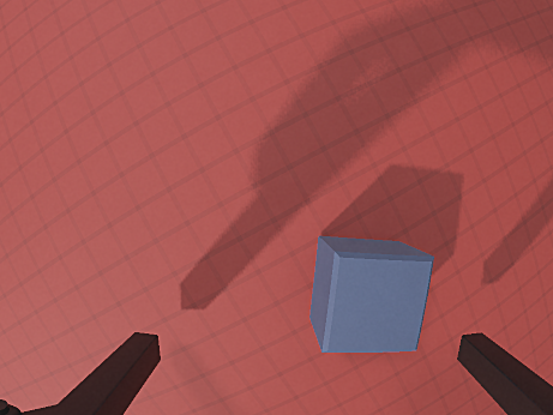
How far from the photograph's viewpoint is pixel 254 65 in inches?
4.69

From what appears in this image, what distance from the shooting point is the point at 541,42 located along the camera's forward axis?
0.122 meters

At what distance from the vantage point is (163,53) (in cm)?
11.7

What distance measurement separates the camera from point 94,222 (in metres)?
0.121

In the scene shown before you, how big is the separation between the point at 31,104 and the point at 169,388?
5.19 inches

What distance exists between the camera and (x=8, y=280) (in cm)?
12.1

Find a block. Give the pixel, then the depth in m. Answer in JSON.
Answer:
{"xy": [368, 295], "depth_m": 0.094}

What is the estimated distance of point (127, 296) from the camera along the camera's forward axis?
0.404ft

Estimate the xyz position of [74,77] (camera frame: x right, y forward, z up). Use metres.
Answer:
(-0.081, 0.116, 0.052)

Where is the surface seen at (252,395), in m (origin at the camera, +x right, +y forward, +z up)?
(-0.010, 0.128, -0.077)

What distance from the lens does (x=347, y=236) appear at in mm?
125

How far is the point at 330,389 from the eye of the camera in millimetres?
129
